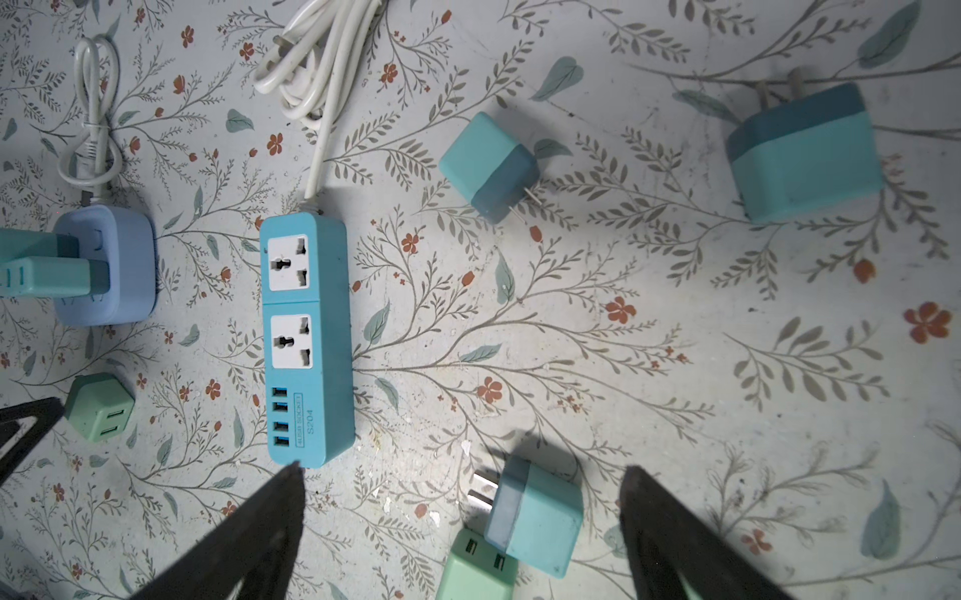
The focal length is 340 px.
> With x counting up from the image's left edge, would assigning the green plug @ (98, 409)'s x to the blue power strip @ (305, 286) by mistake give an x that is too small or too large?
Too small
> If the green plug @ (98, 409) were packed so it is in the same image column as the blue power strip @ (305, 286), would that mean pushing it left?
No
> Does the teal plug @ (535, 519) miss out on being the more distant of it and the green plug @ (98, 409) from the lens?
Yes
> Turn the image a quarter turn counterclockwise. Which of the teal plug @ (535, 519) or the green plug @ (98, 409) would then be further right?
The teal plug
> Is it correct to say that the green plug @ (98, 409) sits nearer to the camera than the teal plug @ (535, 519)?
No
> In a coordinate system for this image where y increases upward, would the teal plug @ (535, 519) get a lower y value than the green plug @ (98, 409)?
Yes
